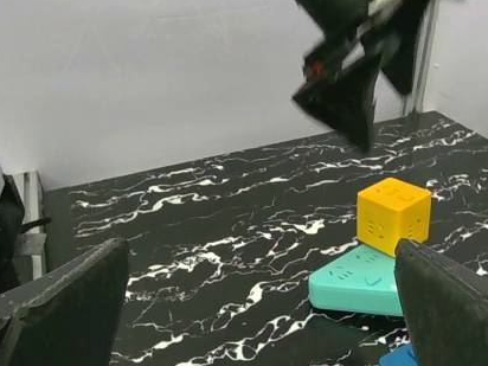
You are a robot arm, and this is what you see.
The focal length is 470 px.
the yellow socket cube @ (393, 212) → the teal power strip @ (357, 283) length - 8.2 centimeters
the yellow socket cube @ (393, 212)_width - 7.7 centimeters
